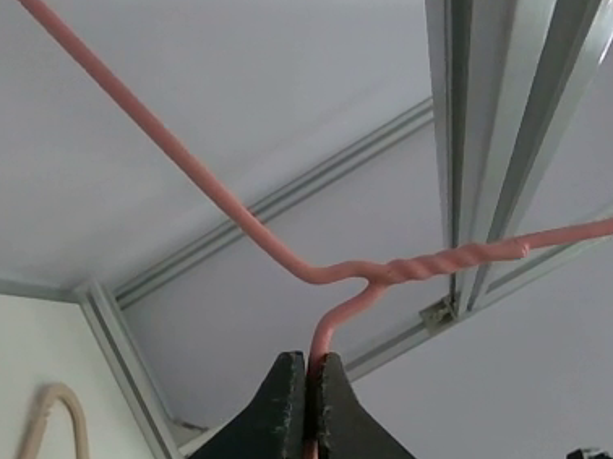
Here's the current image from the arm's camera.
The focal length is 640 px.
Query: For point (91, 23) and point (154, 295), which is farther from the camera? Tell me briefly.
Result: Point (154, 295) is further away.
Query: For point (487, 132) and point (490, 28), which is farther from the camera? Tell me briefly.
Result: Point (487, 132) is further away.
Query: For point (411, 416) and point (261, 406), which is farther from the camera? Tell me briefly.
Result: Point (411, 416) is further away.
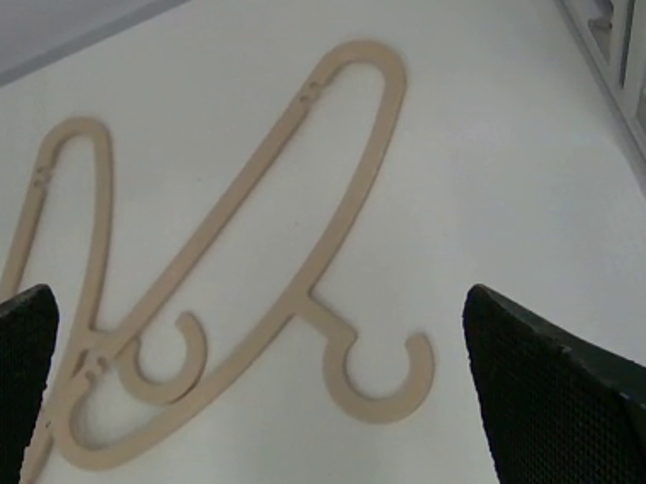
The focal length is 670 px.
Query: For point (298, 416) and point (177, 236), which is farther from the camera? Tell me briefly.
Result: Point (177, 236) is further away.
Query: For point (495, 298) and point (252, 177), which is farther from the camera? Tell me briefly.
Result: Point (252, 177) is further away.
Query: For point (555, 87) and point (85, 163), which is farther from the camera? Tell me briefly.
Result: Point (85, 163) is further away.
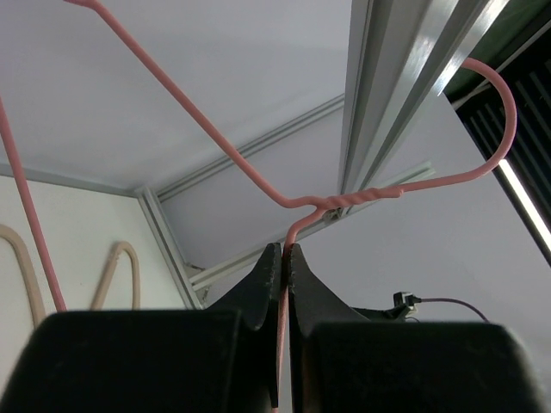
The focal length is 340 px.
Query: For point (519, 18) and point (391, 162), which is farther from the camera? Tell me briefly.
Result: Point (519, 18) is further away.
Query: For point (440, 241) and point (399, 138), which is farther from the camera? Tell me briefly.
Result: Point (440, 241) is further away.
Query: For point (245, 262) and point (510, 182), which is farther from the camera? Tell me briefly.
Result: Point (510, 182) is further away.
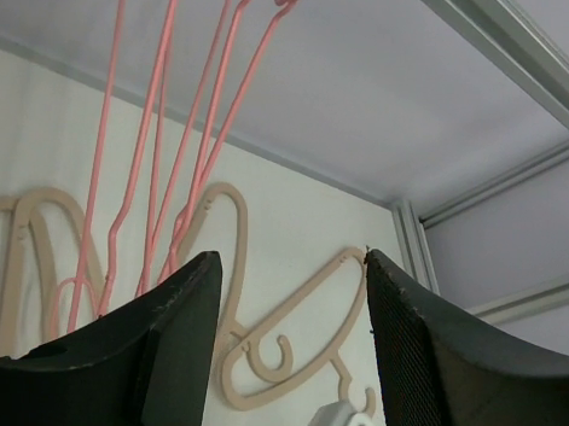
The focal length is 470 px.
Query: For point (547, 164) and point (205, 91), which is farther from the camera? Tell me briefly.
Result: Point (547, 164) is further away.
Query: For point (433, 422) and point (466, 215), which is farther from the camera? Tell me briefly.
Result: Point (466, 215) is further away.
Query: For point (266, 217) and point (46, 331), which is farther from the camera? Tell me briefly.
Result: Point (266, 217) is further away.
